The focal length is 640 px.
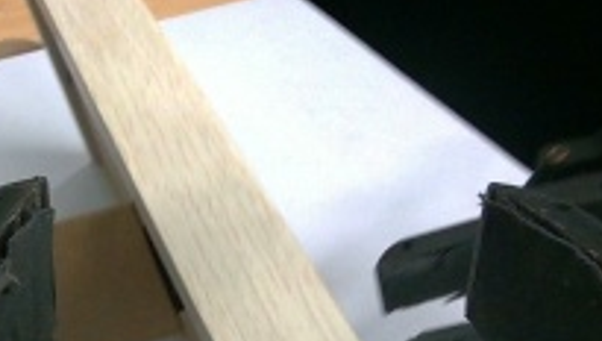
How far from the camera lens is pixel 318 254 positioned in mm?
368

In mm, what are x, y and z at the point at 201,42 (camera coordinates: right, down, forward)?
(-75, -95, 474)

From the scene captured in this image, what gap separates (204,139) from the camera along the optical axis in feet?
0.365

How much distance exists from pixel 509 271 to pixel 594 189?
0.359ft

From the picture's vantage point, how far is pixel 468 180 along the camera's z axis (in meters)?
0.471

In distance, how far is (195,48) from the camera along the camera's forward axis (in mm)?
468

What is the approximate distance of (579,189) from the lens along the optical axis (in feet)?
0.641

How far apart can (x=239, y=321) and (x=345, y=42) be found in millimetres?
477

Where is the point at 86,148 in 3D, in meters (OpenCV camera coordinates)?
(-0.125, -0.013, 0.358)

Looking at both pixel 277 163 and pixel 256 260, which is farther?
pixel 277 163

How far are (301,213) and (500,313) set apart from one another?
0.287 m

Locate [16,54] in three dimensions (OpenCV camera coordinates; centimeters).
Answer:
(-19.7, -8.1, 42.2)

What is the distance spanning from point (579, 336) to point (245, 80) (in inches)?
15.47

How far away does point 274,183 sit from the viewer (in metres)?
0.395

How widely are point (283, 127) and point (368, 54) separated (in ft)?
0.470

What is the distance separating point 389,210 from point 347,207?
29 mm

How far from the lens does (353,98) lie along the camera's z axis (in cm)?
49.4

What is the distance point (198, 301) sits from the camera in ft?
0.305

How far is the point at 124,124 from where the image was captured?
11.2 cm
